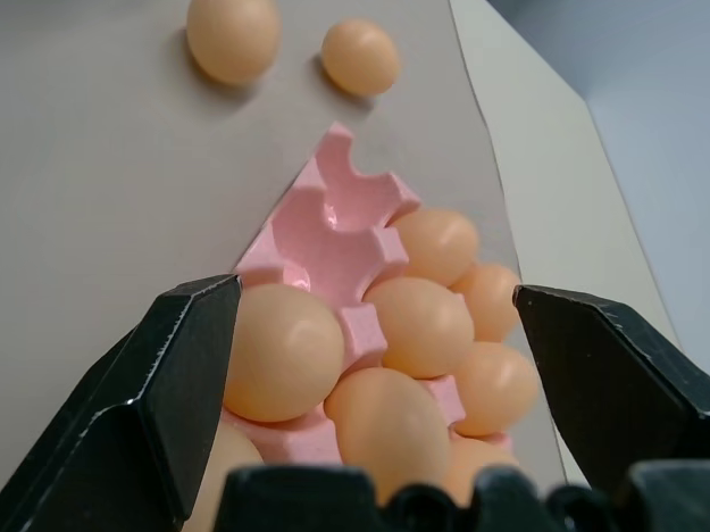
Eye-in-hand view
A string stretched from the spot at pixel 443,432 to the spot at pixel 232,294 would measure 3.5 inches.
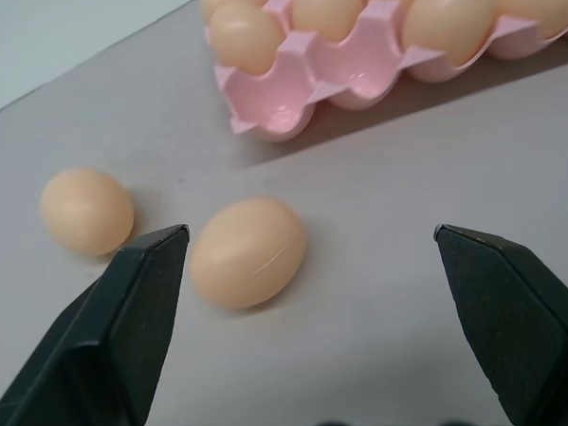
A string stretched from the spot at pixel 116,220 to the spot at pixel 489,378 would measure 6.1 inches.
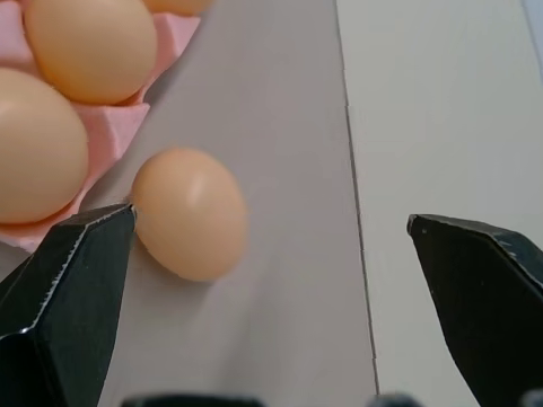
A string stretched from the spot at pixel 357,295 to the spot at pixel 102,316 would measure 6.4 inches.
